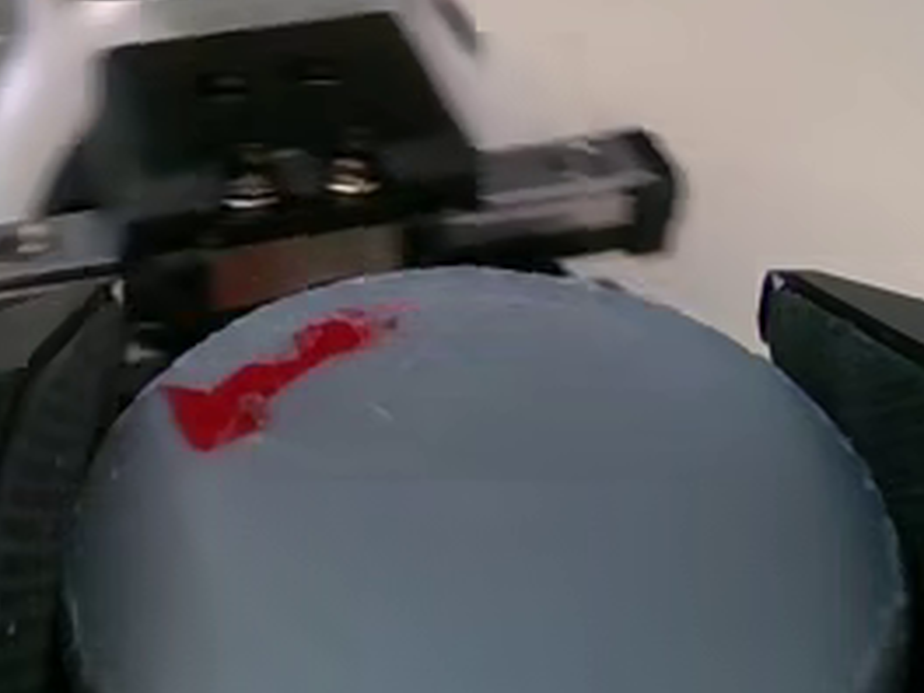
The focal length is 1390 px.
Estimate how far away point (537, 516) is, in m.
0.077
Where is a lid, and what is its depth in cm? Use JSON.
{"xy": [474, 551], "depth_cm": 7.5}
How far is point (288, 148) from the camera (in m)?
0.145
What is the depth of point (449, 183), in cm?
14.4
